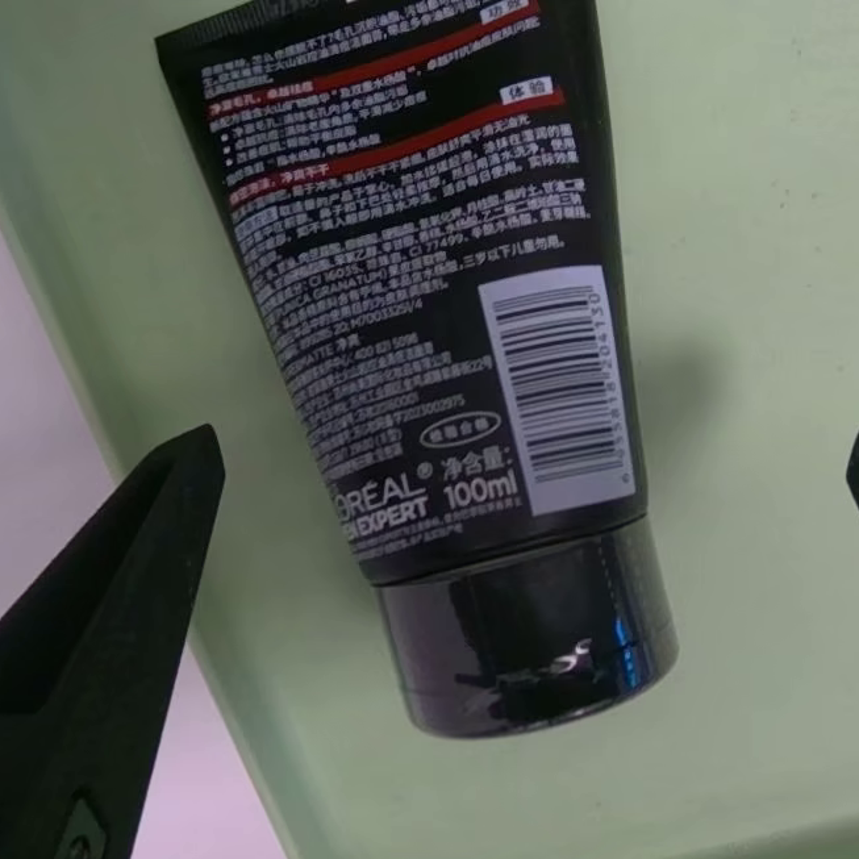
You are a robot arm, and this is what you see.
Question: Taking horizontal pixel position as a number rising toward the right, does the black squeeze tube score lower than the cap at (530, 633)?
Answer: Yes

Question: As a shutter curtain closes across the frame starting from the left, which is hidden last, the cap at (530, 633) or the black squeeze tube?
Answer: The cap

